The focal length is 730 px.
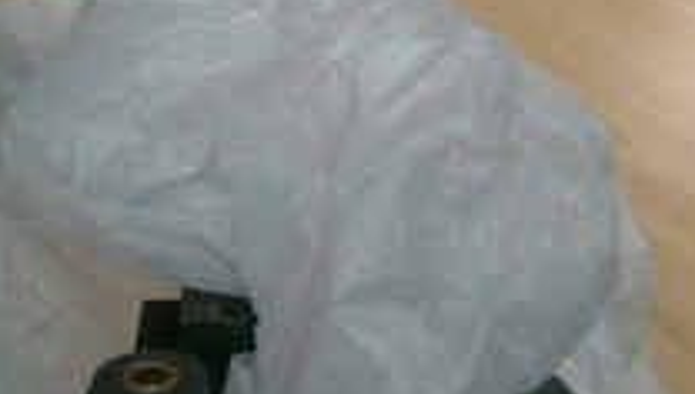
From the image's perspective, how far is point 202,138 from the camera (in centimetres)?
10.8

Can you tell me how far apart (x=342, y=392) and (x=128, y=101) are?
6.3 cm

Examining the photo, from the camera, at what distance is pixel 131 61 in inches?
4.67

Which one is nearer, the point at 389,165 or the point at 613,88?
the point at 389,165

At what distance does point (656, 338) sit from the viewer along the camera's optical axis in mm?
250

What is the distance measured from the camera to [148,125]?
0.11 meters

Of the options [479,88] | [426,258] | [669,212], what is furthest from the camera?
[669,212]

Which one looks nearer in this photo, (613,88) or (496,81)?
(496,81)

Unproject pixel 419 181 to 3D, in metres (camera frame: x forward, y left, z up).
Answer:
(0.092, -0.008, 0.002)

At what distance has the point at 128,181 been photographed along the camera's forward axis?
0.10m

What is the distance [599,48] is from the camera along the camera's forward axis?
311 mm

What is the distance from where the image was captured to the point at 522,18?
12.38 inches

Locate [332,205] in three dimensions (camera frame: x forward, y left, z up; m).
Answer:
(0.092, 0.002, -0.001)

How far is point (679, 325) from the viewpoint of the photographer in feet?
0.83

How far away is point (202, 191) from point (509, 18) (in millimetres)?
238

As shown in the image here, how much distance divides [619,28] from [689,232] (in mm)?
93

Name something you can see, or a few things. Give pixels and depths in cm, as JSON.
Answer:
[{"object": "thin plastic bag", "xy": [295, 155], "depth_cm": 10.0}]
